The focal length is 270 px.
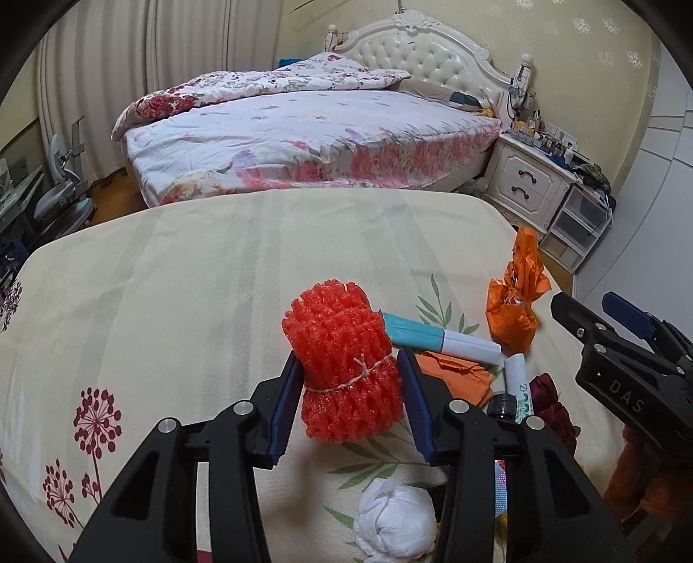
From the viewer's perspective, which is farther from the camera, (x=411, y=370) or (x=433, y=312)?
(x=433, y=312)

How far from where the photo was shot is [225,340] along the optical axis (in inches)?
6.32

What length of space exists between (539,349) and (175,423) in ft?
0.795

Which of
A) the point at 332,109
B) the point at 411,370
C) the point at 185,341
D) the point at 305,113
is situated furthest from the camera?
the point at 332,109

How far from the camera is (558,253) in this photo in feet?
4.344

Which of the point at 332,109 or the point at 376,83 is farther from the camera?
the point at 376,83

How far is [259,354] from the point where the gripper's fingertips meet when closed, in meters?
0.064

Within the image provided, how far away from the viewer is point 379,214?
268mm

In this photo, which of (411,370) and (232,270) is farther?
(232,270)

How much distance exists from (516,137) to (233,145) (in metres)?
1.599

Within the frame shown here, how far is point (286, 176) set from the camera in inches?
15.93

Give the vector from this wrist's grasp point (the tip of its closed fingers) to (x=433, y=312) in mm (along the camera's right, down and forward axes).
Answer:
(63, -18, 64)

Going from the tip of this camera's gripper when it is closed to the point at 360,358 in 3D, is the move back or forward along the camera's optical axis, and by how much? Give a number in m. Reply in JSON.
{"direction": "back", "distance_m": 0.031}

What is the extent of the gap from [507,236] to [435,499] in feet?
0.946

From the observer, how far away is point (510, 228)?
292 mm

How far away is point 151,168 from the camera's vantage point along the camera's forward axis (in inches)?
15.84

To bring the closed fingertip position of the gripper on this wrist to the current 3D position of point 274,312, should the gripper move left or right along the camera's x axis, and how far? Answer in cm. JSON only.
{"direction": "left", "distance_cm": 5.2}

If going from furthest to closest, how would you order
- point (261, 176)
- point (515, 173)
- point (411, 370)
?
point (515, 173) > point (261, 176) > point (411, 370)

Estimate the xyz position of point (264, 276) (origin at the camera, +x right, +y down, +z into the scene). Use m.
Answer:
(-0.067, -0.012, 0.200)

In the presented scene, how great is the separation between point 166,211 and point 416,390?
1.018ft

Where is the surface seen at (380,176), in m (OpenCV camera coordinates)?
(0.075, -0.285, 0.613)

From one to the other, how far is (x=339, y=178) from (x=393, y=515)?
535 mm

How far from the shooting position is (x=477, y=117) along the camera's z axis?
114.2 cm

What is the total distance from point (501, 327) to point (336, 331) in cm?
13.5

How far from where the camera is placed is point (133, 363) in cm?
13.6

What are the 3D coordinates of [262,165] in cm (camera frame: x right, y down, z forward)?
(-14.0, -20.0, 37.3)

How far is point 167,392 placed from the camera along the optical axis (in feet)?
0.425
